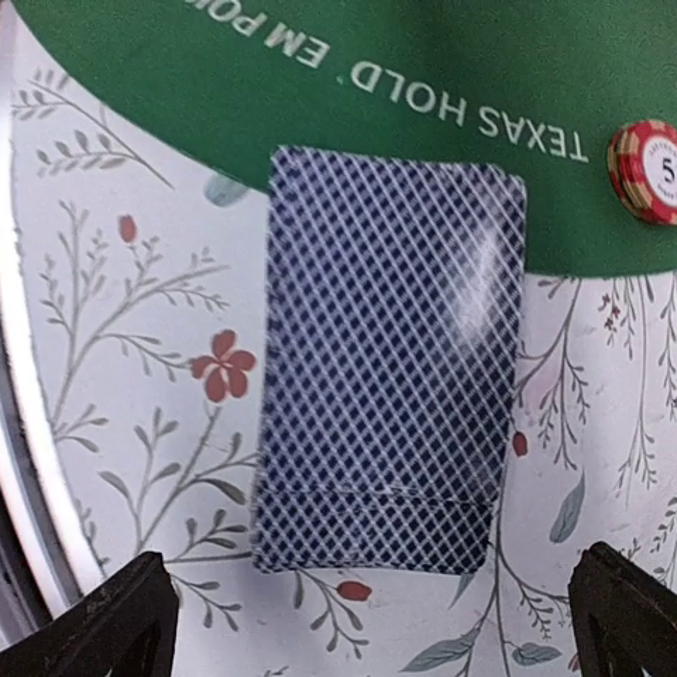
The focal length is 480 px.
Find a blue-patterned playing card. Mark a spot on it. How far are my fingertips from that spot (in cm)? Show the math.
Where the fingertips would meet: pixel (374, 581), depth ≈ 9.3 cm
Blue-patterned playing card: pixel (395, 254), depth ≈ 11.4 cm
Ahead = object depth − fingertip depth = 11.4 − 9.3 = 2.1 cm
Right of the fingertips ≈ 0.5 cm
Down from the fingertips ≈ -7.2 cm
Straight-line distance = √(ahead² + right² + down²) = √(2.1² + 0.5² + (-7.2)²) = 7.5 cm
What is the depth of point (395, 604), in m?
0.139
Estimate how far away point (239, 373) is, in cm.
13.0
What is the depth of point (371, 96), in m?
0.135
